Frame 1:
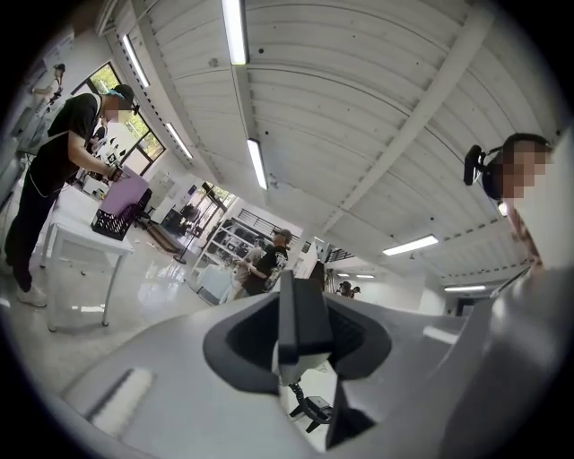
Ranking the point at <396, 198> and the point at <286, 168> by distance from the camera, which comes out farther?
point at <286, 168>
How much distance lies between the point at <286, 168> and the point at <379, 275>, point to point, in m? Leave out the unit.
5.38
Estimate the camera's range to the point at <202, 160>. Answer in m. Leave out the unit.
3.28
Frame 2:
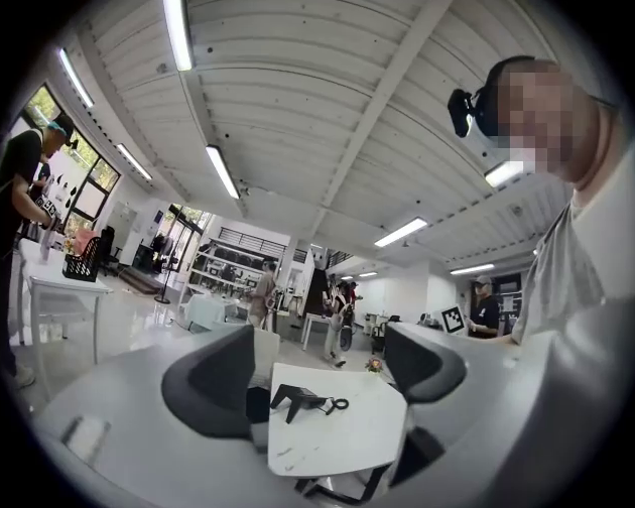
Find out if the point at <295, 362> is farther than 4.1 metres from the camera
Nope.
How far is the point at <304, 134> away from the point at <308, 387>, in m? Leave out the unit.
2.30
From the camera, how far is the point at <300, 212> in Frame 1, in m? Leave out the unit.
3.92
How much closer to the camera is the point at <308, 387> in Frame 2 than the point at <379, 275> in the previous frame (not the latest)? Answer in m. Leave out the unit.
4.12
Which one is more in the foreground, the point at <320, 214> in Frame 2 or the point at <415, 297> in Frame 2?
point at <320, 214> in Frame 2
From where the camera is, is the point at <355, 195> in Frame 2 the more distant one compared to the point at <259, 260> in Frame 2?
Nope.
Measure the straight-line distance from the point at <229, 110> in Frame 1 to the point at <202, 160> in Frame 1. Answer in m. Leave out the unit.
2.20
